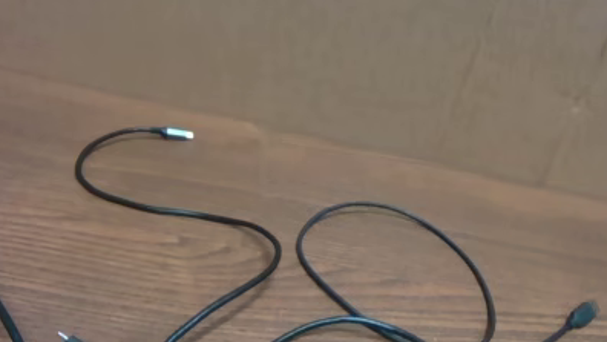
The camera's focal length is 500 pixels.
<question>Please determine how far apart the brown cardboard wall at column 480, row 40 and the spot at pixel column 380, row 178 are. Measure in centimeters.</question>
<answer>19.4 cm</answer>
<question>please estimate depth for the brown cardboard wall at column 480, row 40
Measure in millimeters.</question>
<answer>561 mm</answer>
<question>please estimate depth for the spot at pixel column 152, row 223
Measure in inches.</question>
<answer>16.0 in</answer>
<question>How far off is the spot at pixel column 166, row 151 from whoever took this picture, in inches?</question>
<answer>20.3 in</answer>
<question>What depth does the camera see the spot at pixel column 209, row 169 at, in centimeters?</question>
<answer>50.1 cm</answer>
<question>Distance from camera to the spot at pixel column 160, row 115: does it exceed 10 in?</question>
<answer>yes</answer>
